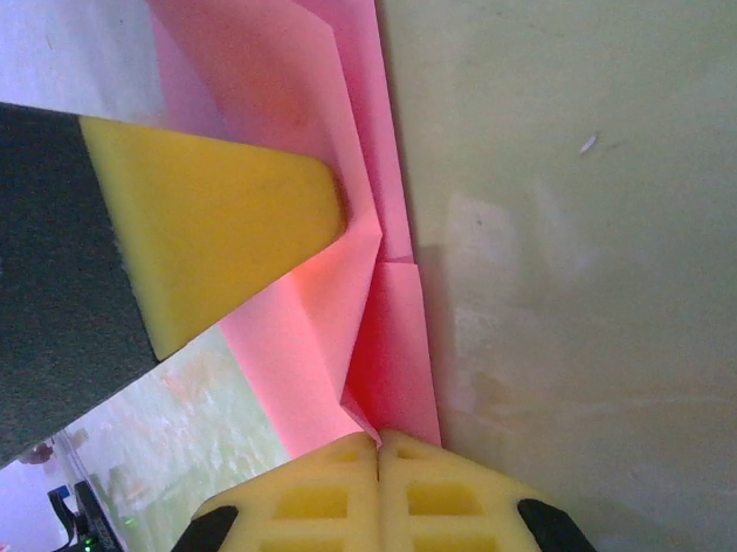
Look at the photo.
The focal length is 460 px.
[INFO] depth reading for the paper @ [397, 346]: 87 millimeters.
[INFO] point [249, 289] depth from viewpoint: 74 millimeters.
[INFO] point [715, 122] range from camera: 47 millimeters.
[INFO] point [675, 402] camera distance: 55 millimeters.
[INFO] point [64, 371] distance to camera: 62 millimeters.
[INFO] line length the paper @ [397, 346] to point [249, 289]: 30 millimeters.
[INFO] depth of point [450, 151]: 72 millimeters.
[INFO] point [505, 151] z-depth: 65 millimeters.
